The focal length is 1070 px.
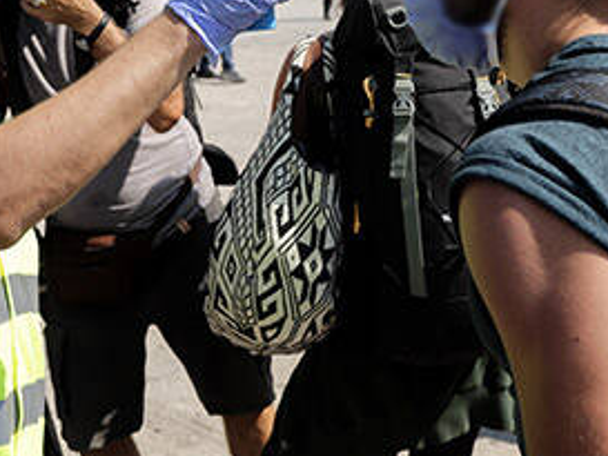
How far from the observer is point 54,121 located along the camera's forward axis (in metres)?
1.54

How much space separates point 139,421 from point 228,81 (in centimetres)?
1001

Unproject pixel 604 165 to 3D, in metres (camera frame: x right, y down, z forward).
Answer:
(0.32, -0.07, 1.15)

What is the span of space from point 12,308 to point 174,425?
99.7 inches

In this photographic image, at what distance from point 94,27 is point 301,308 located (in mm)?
990

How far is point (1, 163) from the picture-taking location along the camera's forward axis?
1.50 metres

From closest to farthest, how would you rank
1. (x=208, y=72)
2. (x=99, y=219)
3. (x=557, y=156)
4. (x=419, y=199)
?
(x=557, y=156), (x=419, y=199), (x=99, y=219), (x=208, y=72)

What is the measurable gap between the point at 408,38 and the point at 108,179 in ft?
3.60

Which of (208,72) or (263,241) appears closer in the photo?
(263,241)

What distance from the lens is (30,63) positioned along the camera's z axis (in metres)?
3.10

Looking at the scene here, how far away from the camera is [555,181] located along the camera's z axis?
3.77 feet

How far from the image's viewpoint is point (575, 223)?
3.70ft

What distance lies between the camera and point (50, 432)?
2.23m

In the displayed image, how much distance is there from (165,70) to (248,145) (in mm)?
7575

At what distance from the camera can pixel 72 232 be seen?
3.10 m

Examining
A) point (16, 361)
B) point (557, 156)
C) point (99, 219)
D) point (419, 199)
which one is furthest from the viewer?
point (99, 219)

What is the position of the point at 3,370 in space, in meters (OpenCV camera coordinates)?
(-0.54, 0.25, 1.92)

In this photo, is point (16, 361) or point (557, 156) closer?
point (557, 156)

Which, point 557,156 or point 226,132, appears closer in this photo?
point 557,156

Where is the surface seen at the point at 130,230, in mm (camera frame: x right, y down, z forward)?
(-506, 5, 3105)

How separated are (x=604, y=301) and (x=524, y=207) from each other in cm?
13

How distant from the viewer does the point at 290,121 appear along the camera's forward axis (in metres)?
2.53

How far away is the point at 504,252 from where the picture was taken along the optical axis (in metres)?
1.18
